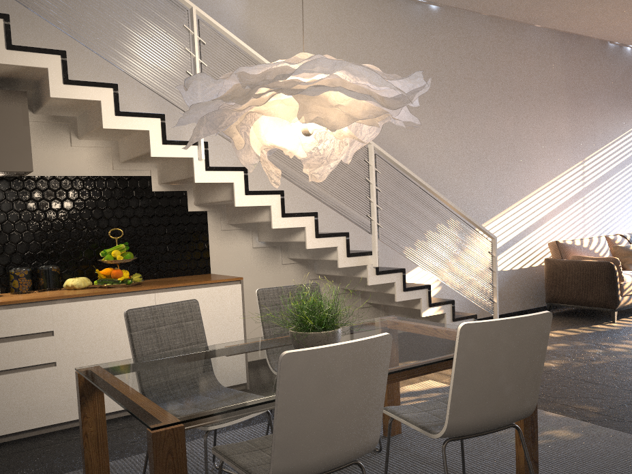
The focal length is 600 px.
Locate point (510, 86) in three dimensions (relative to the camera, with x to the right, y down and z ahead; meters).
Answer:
(2.32, -1.79, 7.32)

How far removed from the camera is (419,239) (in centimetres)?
521

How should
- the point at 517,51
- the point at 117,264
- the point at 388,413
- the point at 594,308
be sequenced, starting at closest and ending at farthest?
the point at 388,413
the point at 117,264
the point at 594,308
the point at 517,51

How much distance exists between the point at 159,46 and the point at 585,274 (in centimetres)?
531

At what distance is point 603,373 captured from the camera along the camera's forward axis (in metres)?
4.68

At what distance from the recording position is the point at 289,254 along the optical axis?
18.1ft

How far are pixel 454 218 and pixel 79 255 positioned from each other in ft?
10.4

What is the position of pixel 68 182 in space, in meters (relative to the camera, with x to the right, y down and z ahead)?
(-1.84, -0.40, 4.50)

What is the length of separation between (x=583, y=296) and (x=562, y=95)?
8.82 ft

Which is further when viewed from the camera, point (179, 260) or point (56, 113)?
point (179, 260)

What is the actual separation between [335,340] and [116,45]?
2.41m

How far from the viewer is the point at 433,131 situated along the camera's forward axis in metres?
6.62

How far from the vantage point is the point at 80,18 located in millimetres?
3670

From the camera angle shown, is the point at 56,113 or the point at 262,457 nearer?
the point at 262,457

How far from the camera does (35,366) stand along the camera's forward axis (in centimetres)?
383

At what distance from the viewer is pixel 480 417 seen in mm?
2227

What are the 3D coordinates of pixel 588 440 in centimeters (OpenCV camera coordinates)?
(151, 113, 330)

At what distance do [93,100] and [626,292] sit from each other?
5905 millimetres

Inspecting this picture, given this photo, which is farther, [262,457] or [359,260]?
[359,260]

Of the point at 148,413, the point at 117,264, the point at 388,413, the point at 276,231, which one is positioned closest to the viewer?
the point at 148,413

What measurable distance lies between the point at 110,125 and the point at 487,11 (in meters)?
4.48

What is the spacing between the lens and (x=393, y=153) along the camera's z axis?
6.29 m

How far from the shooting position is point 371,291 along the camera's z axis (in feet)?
18.0
